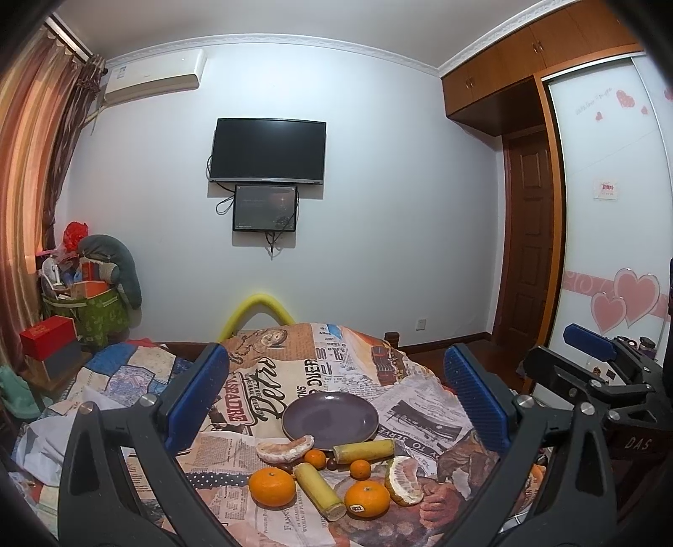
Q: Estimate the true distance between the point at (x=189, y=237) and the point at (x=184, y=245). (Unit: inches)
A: About 2.4 in
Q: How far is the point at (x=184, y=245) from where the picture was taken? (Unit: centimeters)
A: About 145.1 cm
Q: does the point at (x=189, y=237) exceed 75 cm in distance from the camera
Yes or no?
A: Yes
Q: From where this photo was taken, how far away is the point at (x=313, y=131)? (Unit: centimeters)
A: About 149.8 cm
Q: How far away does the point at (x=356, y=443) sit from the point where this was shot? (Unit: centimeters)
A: About 36.5 cm
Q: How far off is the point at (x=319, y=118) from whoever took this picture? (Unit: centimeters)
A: About 155.7 cm
